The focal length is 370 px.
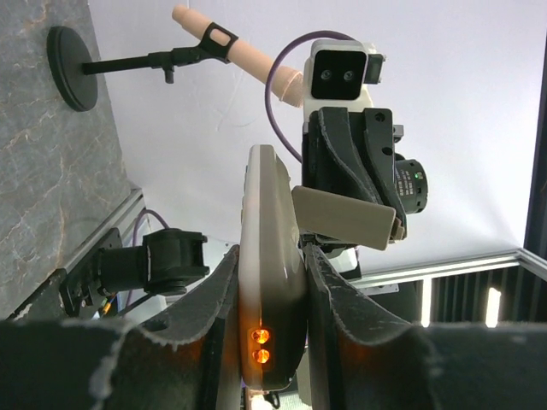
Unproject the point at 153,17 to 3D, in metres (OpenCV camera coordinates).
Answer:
(-0.233, -0.364, 0.714)

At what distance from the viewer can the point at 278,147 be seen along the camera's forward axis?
0.812 meters

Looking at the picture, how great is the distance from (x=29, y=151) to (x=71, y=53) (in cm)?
18.2

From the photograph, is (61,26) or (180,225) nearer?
(61,26)

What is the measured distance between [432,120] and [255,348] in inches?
33.12

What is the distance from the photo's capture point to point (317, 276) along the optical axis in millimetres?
108

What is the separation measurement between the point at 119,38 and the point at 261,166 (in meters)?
0.689

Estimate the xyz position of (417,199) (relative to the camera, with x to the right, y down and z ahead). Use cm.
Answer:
(14.2, -0.5, 35.9)

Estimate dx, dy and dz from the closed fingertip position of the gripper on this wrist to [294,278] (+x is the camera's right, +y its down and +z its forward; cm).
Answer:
(0.5, 0.2, -4.0)

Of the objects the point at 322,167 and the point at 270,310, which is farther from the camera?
the point at 322,167

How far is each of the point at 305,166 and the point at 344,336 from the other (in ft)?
0.772

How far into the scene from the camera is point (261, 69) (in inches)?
20.66

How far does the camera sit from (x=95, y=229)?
1.825ft

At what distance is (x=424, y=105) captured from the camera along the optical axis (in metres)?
0.812

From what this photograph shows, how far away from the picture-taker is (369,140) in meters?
0.262

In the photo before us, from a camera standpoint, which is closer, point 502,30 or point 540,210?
point 502,30

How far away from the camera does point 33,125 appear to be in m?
0.425

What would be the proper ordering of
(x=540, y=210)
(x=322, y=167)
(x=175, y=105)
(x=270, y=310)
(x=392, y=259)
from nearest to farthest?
(x=270, y=310), (x=322, y=167), (x=175, y=105), (x=392, y=259), (x=540, y=210)

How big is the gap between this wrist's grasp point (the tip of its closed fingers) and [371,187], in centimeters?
9.9

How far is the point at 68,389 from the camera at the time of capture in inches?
1.21

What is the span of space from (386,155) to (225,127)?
22.87 inches

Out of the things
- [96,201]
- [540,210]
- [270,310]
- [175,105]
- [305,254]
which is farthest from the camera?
[540,210]

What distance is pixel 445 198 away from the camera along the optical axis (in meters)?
0.888

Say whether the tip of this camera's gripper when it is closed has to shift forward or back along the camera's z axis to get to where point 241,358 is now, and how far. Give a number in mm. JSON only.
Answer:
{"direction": "back", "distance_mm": 45}

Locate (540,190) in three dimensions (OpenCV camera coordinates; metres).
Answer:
(1.687, -0.095, 2.265)

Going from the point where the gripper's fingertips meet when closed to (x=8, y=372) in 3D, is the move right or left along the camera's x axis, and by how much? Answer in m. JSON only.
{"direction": "left", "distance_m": 0.024}

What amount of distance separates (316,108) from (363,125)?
1.93 inches
